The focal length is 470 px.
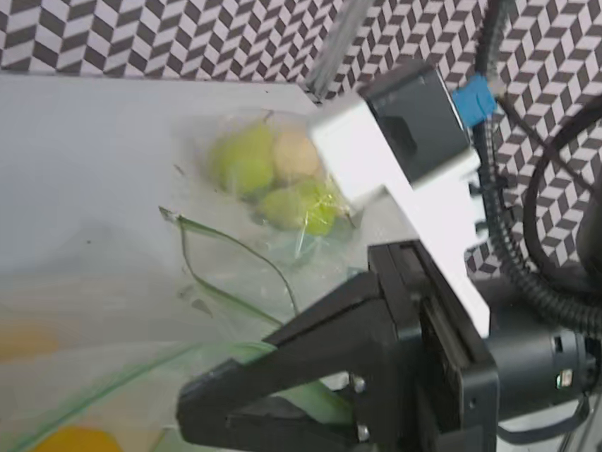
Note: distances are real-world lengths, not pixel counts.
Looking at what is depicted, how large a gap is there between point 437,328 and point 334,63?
0.774m

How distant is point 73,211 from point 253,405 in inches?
16.04

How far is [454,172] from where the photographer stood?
0.152m

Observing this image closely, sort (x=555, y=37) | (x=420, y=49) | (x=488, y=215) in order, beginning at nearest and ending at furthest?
1. (x=488, y=215)
2. (x=555, y=37)
3. (x=420, y=49)

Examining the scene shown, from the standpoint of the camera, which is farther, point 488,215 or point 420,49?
point 420,49

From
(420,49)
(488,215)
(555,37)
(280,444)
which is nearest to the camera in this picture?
(488,215)

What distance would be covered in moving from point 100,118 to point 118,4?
0.426 feet

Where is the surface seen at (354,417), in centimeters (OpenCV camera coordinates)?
(2.3, 6.8, 19.2)

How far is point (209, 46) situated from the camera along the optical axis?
0.751 metres

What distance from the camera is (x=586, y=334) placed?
16.8cm

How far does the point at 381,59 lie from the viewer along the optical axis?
81.2cm

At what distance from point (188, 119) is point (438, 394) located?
62.5cm

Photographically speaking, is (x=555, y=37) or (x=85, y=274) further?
(x=555, y=37)

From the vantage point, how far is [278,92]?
877 mm

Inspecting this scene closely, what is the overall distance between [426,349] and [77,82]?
63.4cm

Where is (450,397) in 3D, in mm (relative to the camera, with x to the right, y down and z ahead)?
(51, 54, 159)

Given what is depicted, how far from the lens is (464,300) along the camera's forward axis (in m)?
0.168

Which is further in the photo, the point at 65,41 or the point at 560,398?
the point at 65,41

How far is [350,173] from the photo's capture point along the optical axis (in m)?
0.150

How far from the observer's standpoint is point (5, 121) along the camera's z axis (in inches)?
23.32

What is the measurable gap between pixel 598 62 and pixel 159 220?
0.588 meters

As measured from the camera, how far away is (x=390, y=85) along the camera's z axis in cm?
14.3

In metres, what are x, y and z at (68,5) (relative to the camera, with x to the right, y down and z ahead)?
(-0.248, -0.235, 0.610)
